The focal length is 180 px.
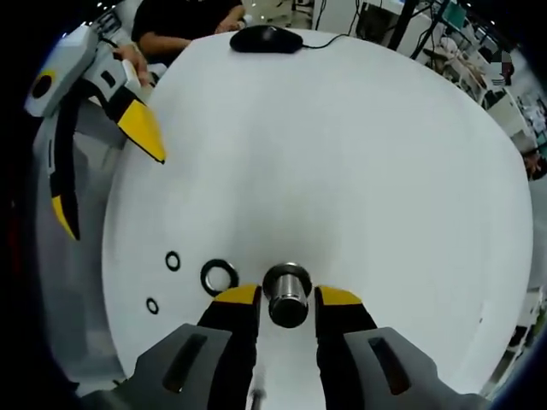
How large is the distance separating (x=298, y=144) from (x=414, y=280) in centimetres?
17.5

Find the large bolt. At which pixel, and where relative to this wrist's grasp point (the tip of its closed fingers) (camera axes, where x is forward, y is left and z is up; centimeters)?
(288, 291), offset (-4.1, 0.0, 2.0)

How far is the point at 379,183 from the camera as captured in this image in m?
0.150

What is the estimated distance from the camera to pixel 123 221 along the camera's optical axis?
155 mm

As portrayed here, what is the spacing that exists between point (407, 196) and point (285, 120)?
0.142 meters

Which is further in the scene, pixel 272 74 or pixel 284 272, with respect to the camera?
pixel 272 74

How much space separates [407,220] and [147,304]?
0.280 meters

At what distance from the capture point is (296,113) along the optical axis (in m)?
0.166

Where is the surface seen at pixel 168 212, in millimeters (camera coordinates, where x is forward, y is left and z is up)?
(153, 108, -4)

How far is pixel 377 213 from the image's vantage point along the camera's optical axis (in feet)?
0.475

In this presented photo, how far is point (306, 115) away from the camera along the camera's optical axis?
0.165 m

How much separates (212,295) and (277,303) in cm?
9.0

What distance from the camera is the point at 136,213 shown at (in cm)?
15.5

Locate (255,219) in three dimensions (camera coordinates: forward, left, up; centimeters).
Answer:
(14.8, 2.0, -0.9)

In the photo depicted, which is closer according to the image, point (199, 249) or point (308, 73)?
point (199, 249)

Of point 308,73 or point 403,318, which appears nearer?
point 403,318

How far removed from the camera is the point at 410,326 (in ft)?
0.397

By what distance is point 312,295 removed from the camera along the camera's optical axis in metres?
0.135
